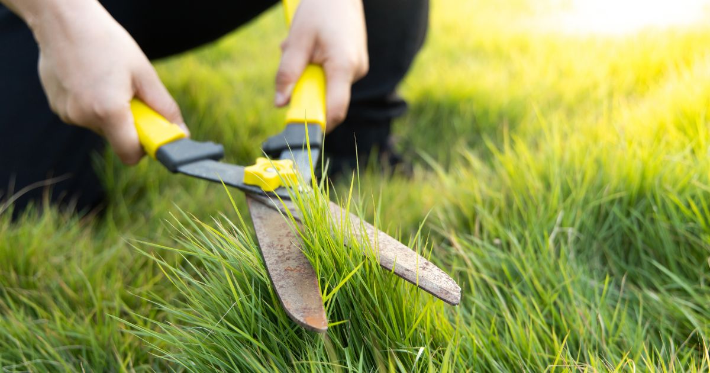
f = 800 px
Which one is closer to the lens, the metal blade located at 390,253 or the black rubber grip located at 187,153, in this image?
metal blade
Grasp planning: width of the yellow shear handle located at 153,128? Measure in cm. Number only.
3.2
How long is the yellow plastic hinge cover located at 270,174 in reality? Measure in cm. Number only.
4.4
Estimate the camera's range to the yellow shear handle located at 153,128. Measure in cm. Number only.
76.4
